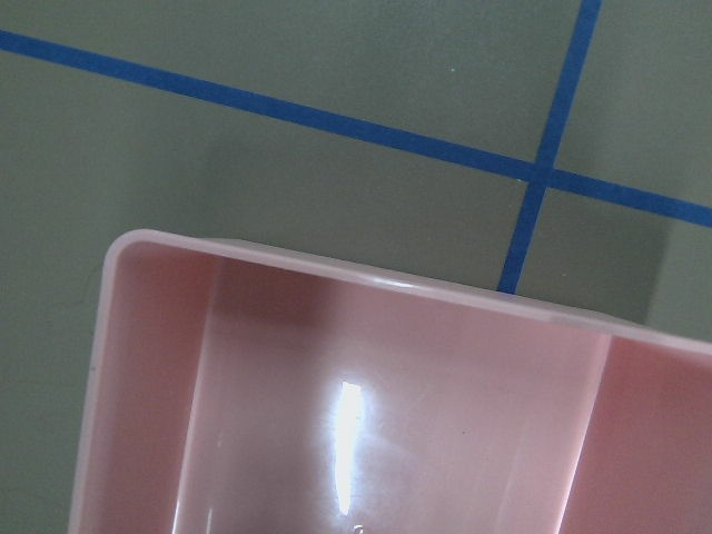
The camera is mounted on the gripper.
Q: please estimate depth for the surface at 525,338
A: ~28.3 cm.
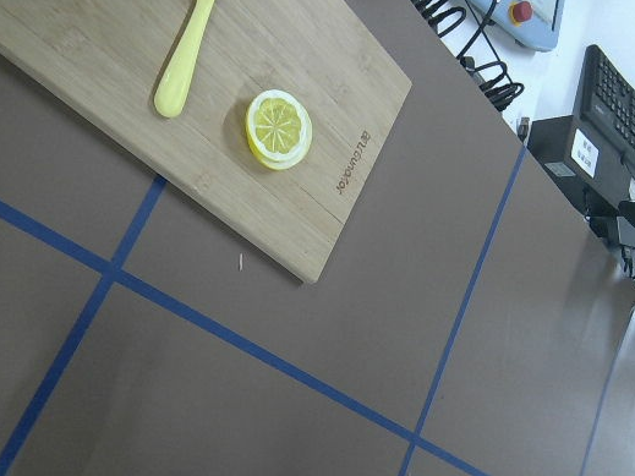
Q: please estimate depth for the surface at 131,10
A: ~40.6 cm.
